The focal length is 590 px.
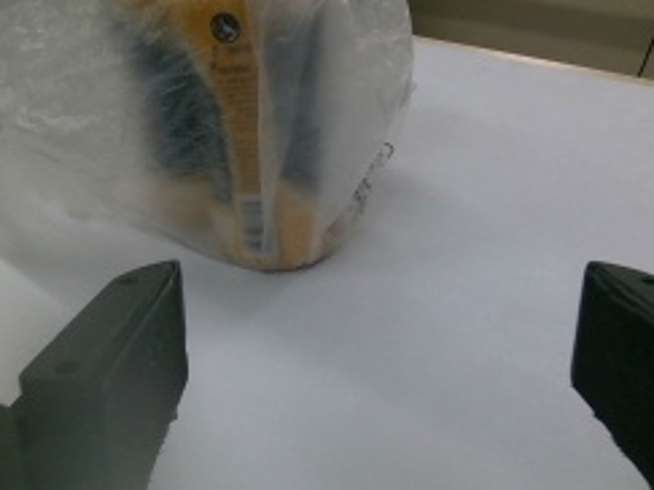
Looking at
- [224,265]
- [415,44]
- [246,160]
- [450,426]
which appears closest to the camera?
[450,426]

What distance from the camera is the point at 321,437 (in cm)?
20.5

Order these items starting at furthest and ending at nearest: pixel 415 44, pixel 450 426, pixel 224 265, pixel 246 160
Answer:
pixel 415 44 > pixel 224 265 > pixel 246 160 > pixel 450 426

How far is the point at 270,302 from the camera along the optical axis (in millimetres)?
267

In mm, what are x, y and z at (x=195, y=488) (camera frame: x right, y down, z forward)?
(-44, 81, 192)

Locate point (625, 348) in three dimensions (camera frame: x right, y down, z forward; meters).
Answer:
(0.043, 0.015, 0.084)

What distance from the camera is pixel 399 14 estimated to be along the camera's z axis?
0.261 meters

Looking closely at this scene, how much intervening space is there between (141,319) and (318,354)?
16.2 cm

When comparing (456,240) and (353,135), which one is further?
(456,240)

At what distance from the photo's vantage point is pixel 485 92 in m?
0.446

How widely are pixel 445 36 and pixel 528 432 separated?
1.705 meters

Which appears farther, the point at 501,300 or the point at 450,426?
the point at 501,300

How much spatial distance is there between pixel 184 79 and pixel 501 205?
0.178 metres

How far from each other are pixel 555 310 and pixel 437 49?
356 millimetres

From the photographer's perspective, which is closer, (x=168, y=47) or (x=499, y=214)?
(x=168, y=47)

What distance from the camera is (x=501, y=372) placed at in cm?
22.3

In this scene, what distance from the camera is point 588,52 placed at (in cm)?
149.3

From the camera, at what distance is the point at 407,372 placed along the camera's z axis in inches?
8.93

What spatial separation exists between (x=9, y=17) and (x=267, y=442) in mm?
216

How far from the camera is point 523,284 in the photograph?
0.264 meters

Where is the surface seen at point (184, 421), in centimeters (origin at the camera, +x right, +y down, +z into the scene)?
(-5.3, 6.6, 21.5)

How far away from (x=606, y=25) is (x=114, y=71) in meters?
1.487

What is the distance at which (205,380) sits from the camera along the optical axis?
231 mm
